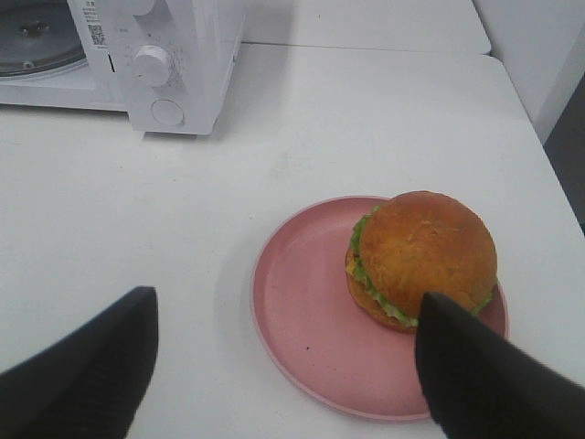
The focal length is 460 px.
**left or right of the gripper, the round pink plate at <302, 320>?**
Right.

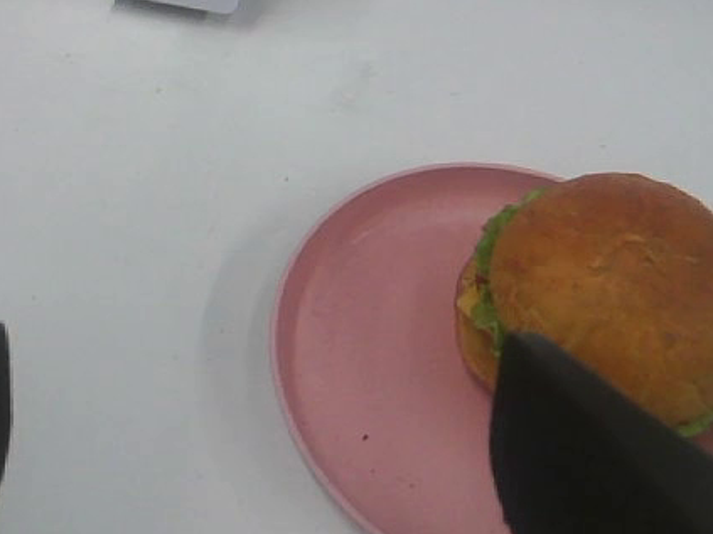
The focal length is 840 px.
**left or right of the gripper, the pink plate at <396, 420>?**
Right.

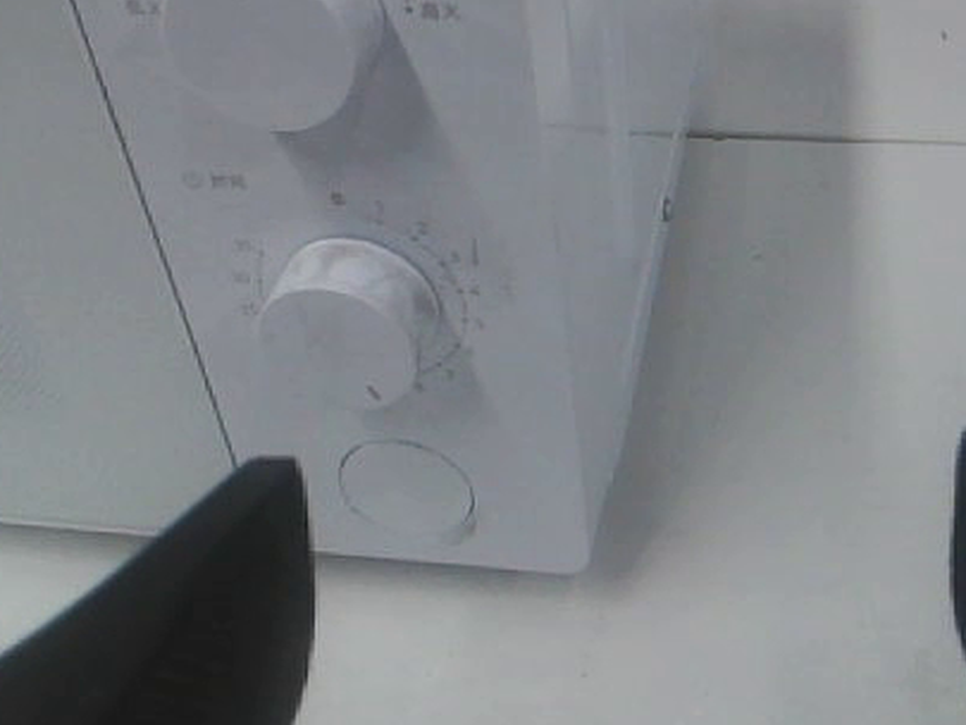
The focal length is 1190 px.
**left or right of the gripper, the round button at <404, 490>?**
Left.

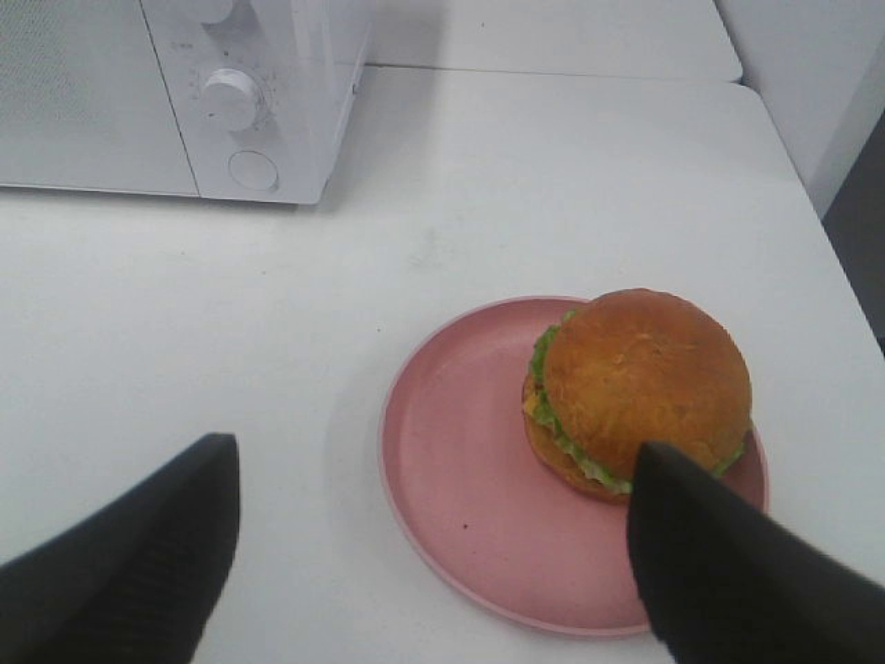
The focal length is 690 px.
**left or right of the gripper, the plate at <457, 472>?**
Right.

